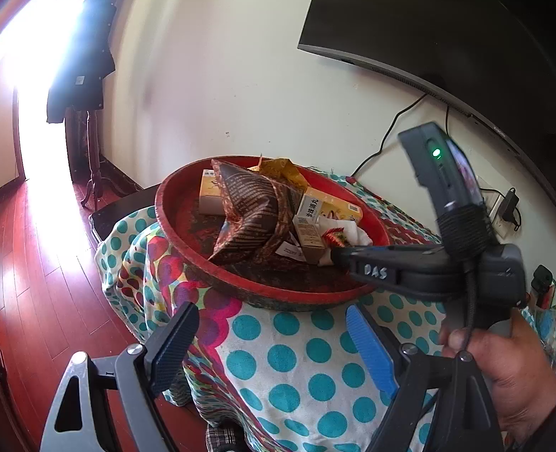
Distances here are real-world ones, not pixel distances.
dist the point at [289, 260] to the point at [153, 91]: 115.1 centimeters
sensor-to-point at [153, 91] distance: 82.7 centimeters
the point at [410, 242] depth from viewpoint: 38.5 centimeters
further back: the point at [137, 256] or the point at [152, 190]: The point at [152, 190]
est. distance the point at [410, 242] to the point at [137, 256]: 48.0 centimeters
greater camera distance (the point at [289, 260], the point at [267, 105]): The point at [267, 105]
